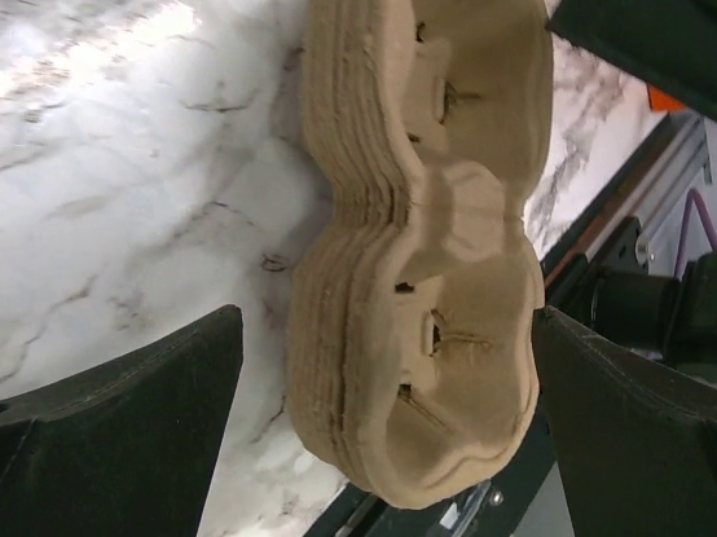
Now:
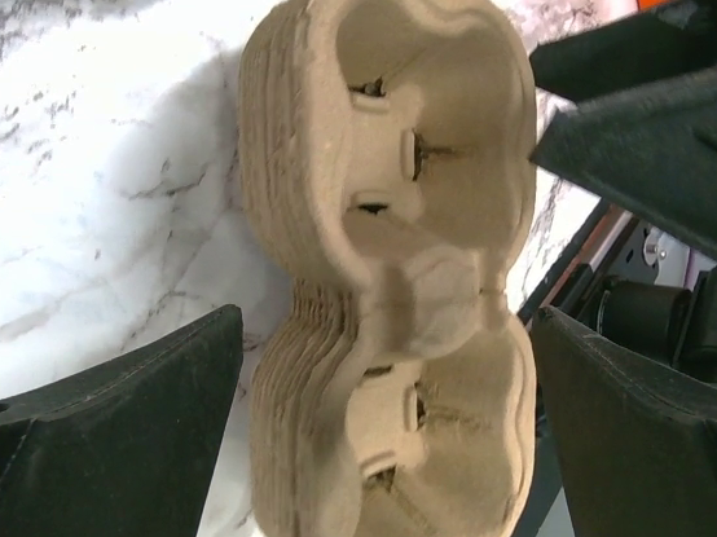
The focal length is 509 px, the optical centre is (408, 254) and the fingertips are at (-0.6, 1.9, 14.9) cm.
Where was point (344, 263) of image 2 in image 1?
[402, 151]
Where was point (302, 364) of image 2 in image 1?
[351, 251]
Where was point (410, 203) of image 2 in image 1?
[438, 142]
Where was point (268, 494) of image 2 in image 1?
[309, 377]
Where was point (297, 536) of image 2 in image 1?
[341, 404]
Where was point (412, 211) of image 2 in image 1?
[440, 148]
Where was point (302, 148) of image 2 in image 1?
[377, 43]
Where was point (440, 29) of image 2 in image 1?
out of view
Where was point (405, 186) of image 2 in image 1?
[435, 127]
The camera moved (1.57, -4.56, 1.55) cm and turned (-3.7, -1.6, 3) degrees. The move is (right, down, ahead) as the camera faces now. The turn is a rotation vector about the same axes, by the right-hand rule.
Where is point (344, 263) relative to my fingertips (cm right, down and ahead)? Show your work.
In image 1: (402, 151)
Lens distortion: small
Corrected for the turn = (402, 151) rotated by (3.7, 1.6, -3) degrees = (410, 116)
Shift in y = 116 - 263 = -147 px
Pixels from centre = 116 - 254 = -138 px
Depth = (focal length * move down - pixels from centre * move ahead) / shift = (509 * (-4.56) - (-138) * 1.55) / (-147) = (-2321.04 - (-213.9)) / (-147) = -2107.14 / (-147) = 14.3 cm
Right of the camera = (x - centre x) * depth / focal length = (344 - 408) * 14.3 / 509 = -1.8 cm
Down from the camera = (y - centre y) * depth / focal length = (263 - 254) * 14.3 / 509 = 0.3 cm
From the fingertips = (right, down, depth) - fingertips = (-1.8, 0.3, 14.3) - (-0.6, 1.9, 14.9) = (-1.2, -1.6, -0.6) cm
Between the fingers? maybe
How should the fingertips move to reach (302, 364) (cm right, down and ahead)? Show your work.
In image 1: (351, 251)
Lens distortion: small
Corrected for the turn = (351, 251) rotated by (3.7, 1.6, -3) degrees = (364, 221)
Shift in y = 221 - 364 = -143 px
Pixels from centre = 221 - 254 = -33 px
Depth = (focal length * move down - pixels from centre * move ahead) / shift = (509 * (-4.56) - (-33) * 1.55) / (-143) = (-2321.04 - (-51.15)) / (-143) = -2269.89 / (-143) = 15.9 cm
Right of the camera = (x - centre x) * depth / focal length = (302 - 408) * 15.9 / 509 = -3.3 cm
Down from the camera = (y - centre y) * depth / focal length = (364 - 254) * 15.9 / 509 = 3.4 cm
From the fingertips = (right, down, depth) - fingertips = (-3.3, 3.4, 15.9) - (-0.6, 1.9, 14.9) = (-2.7, 1.5, 1.0) cm
Between the fingers? maybe
